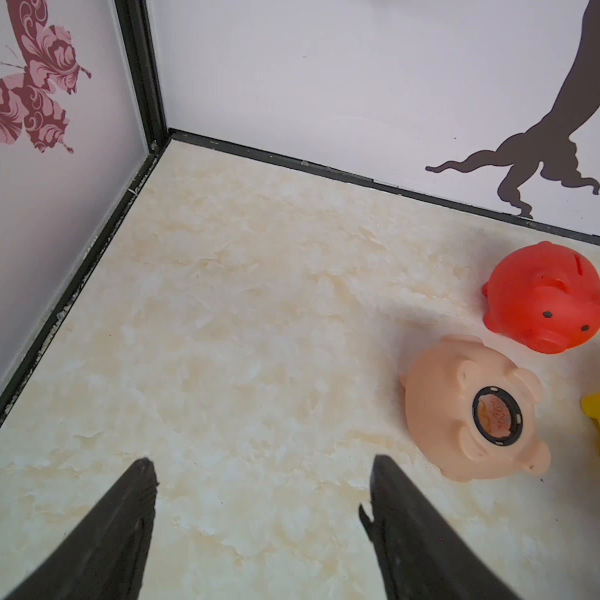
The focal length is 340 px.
In pixel coordinates where y counts downward from the top row, which of the peach-pink piggy bank at (473,398) or the red piggy bank at (550,303) has the smaller y value? Answer: the red piggy bank
If the peach-pink piggy bank at (473,398) slid sideways at a constant speed, which way, left or right, would get it out of the photo later? Answer: left
